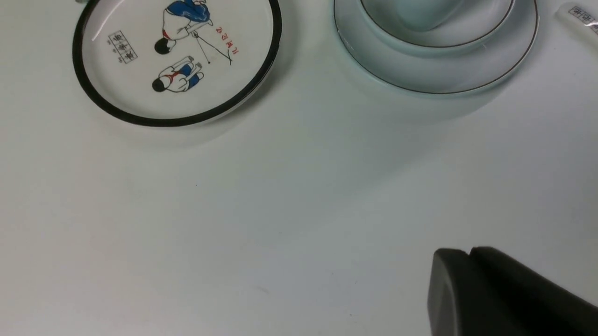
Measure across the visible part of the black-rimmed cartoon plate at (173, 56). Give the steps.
Physical span: about 18.2 cm
Edge pixels: (73, 63), (272, 63)
Apparent span = 272 - 73 = 199 px
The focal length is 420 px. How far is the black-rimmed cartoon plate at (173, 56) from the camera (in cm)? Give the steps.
Distance from the camera = focal length * physical span / apparent span = 420 * 18.2 / 199 = 38.4 cm
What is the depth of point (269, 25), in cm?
38.7
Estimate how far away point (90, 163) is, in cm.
37.2
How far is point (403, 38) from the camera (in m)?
0.371
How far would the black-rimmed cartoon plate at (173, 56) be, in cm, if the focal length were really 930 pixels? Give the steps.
Distance from the camera = focal length * physical span / apparent span = 930 * 18.2 / 199 = 85.1 cm
